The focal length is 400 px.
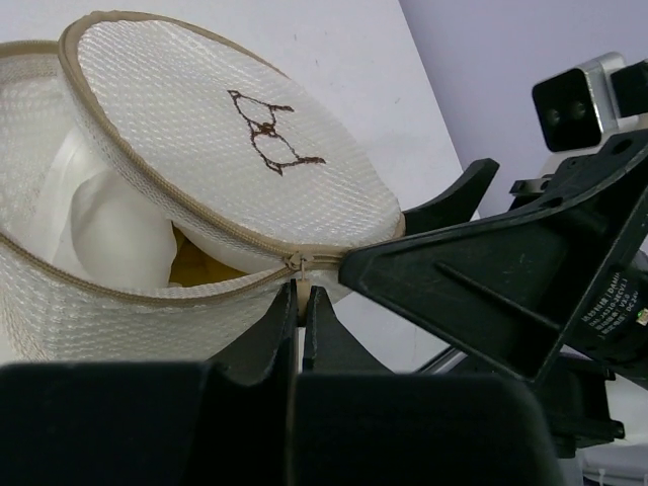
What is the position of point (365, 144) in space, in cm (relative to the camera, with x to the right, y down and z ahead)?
(5.2, -12.5, 48.8)

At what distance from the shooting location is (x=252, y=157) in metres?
0.157

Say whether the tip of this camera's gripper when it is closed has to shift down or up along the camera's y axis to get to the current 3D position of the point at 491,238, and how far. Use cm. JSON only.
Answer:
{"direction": "up", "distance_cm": 2.0}

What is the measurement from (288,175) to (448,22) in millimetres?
645

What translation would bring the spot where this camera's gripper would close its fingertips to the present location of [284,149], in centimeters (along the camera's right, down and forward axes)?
(-1.0, -5.8, 1.7)

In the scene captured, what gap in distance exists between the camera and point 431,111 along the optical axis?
63.4 cm

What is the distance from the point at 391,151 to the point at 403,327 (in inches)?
9.07

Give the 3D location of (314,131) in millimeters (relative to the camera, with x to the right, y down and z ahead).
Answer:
(-4, -53, 182)

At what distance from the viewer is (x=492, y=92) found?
2.063ft

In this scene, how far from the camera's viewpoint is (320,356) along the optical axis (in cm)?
8.2

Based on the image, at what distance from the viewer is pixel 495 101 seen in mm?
628

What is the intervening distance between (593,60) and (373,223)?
0.141 meters

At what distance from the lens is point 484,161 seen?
247 millimetres

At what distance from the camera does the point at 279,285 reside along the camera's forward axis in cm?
14.5

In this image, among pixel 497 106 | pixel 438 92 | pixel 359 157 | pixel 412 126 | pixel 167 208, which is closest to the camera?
pixel 167 208

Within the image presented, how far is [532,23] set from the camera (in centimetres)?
57.4

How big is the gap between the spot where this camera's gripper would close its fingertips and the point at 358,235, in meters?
0.031

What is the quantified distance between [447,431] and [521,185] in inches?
8.80

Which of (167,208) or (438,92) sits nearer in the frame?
(167,208)

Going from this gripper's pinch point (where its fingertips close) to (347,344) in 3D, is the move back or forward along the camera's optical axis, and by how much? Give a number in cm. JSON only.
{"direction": "back", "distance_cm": 6.0}

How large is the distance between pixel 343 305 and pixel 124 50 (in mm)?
289

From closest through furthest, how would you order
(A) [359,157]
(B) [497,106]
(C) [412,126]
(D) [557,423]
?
(A) [359,157] → (D) [557,423] → (C) [412,126] → (B) [497,106]

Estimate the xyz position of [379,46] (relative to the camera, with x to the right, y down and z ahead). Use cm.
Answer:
(8.4, -29.5, 58.3)

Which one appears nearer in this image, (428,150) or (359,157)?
(359,157)

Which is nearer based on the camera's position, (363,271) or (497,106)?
(363,271)

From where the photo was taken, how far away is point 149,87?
0.150 meters

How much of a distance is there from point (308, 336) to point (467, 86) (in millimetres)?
673
